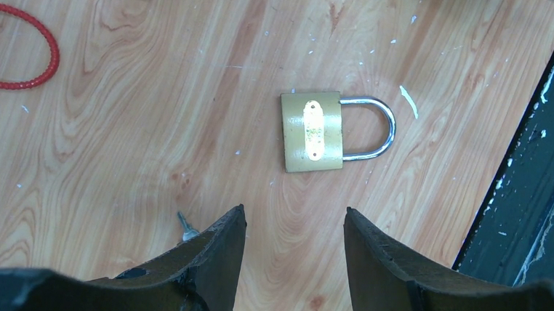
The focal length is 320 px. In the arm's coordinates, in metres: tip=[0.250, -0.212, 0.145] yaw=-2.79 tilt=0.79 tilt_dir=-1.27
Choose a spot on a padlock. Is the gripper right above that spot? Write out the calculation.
Padlock: at (314, 153)
Going straight down, the gripper lands at: (287, 180)
Gap right in the image ≈ 0.023 m
Gap up in the image ≈ 0.025 m
Image right, in the arm's axes = (cos(yaw), sin(yaw)) = (cos(-2.79), sin(-2.79)) = (-0.939, -0.344)
Image up, in the arm's axes = (-sin(yaw), cos(yaw)) = (0.344, -0.939)
Move = gap right × image right + gap up × image up = 0.023 × (-0.939, -0.344) + 0.025 × (0.344, -0.939) = (-0.013, -0.031) m
New position = tip + move = (0.250, -0.212) + (-0.013, -0.031) = (0.237, -0.243) m
Length of the move = √((-0.013)² + (-0.031)²) = 0.034 m
Lined up (within 0.02 m)? 0.034 ≥ 0.02, so no
